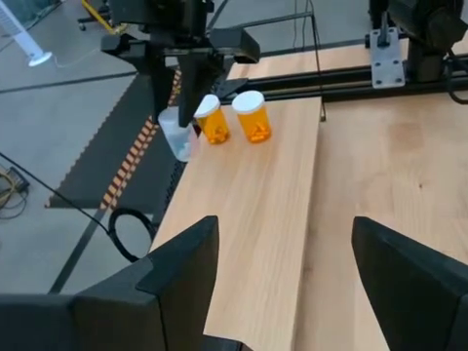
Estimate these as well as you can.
Measured left/right from the fingertips, the small orange bottle at [248, 103] sits 22mm to the left.
The small orange bottle at [248, 103] sits 435mm from the camera.
In the wrist camera image, the vertical offset of the small orange bottle at [248, 103] from the gripper's pointing line is 4mm up.
